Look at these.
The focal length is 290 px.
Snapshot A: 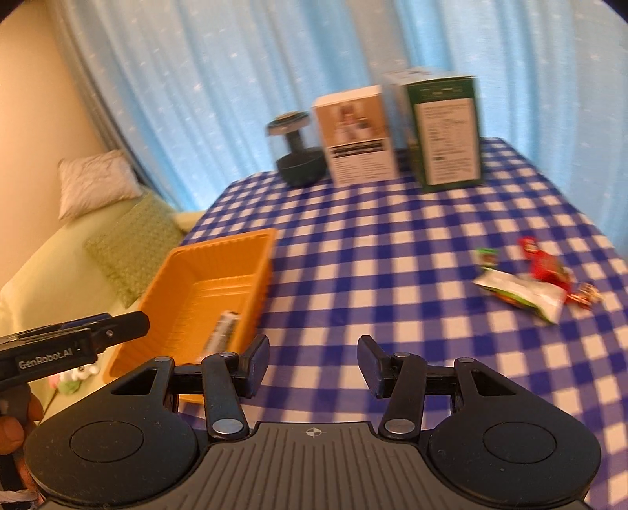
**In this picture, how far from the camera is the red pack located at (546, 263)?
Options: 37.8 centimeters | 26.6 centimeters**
26.6 centimeters

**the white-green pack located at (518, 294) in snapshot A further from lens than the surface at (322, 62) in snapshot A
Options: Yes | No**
No

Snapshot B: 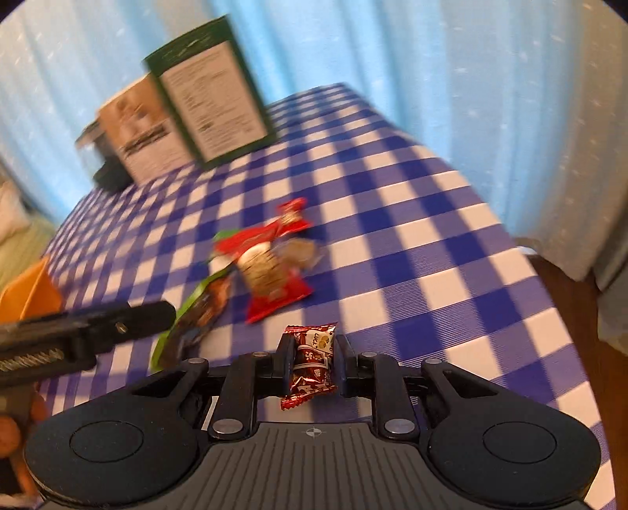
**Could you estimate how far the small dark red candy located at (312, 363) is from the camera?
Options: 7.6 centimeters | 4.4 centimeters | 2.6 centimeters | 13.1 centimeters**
13.1 centimeters

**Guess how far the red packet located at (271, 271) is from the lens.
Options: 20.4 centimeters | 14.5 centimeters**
20.4 centimeters

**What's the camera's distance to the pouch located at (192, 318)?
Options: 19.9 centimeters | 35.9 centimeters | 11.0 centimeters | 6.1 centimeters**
19.9 centimeters

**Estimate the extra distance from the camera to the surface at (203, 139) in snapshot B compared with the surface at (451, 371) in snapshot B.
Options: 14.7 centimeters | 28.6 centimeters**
28.6 centimeters

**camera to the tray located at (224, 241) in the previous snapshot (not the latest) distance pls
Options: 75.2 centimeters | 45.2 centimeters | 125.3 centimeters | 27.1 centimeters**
45.2 centimeters

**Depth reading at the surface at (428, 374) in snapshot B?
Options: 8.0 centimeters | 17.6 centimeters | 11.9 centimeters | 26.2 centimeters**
8.0 centimeters

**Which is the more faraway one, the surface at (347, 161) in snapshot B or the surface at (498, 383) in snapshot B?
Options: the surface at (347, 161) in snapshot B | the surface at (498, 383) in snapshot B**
the surface at (347, 161) in snapshot B

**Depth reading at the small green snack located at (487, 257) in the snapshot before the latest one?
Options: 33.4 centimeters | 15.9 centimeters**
33.4 centimeters

